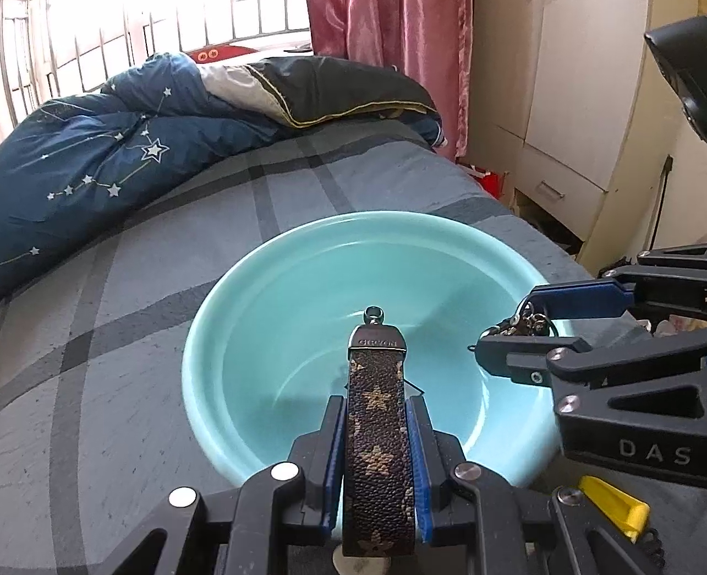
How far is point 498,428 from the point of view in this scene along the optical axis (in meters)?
0.214

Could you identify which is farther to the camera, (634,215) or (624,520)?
(634,215)

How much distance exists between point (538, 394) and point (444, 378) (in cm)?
10.3

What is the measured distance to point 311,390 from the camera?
0.287 m

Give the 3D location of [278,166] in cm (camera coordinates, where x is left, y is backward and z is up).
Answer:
(14.4, -60.8, 23.1)

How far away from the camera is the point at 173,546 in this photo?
1.81 inches

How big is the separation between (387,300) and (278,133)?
51.3 cm

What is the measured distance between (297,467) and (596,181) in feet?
3.413

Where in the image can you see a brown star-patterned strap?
(377, 434)

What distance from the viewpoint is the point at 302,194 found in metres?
0.530

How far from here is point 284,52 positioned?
3.988 feet

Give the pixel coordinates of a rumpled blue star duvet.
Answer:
[77,169]

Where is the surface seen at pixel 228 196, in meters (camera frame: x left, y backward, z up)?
(0.216, -0.544, 0.158)

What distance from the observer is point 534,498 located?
0.202 feet

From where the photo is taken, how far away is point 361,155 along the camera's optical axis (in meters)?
0.615

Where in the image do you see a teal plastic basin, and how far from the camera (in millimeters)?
[203, 335], 224 millimeters

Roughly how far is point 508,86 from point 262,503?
4.128 feet

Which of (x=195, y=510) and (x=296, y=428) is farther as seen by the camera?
(x=296, y=428)

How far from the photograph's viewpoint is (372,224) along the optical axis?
1.032 ft

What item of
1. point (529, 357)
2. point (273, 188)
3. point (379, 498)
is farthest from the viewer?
point (273, 188)
